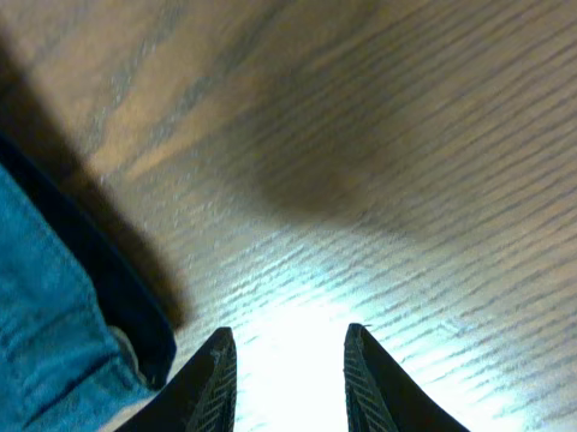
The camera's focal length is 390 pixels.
[request] I need to center on the navy garment at pixel column 17, row 365. Shift left or right?
[reply] Left.
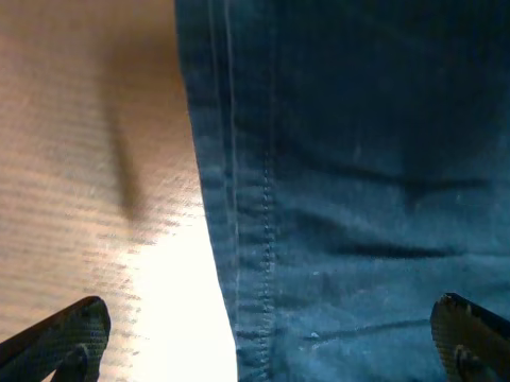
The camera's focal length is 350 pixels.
[request] I need to center on the navy garment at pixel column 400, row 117. Shift left or right?
[reply] Right.
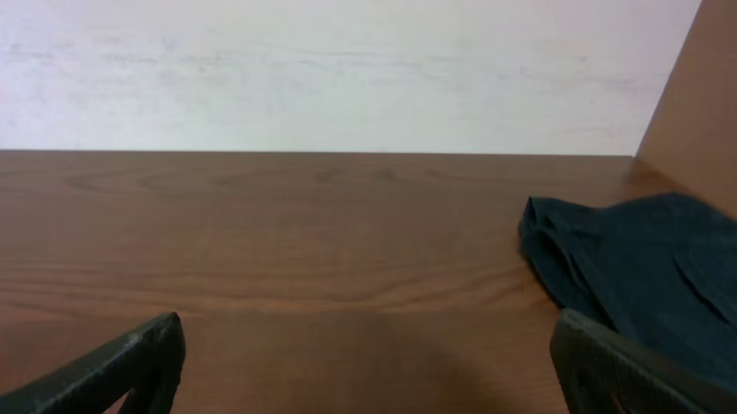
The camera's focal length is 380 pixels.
[request] I need to center on the navy garment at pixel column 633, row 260. Shift left or right?
[reply] Right.
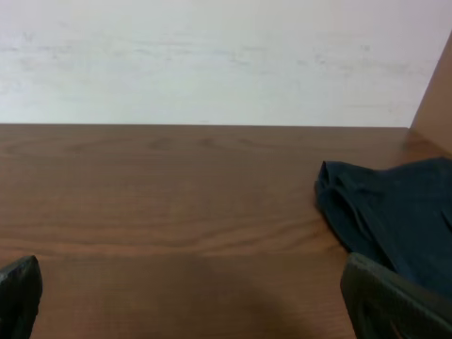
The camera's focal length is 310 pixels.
[request] I need to center on the navy garment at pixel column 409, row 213. Shift left or right?
[reply] Right.
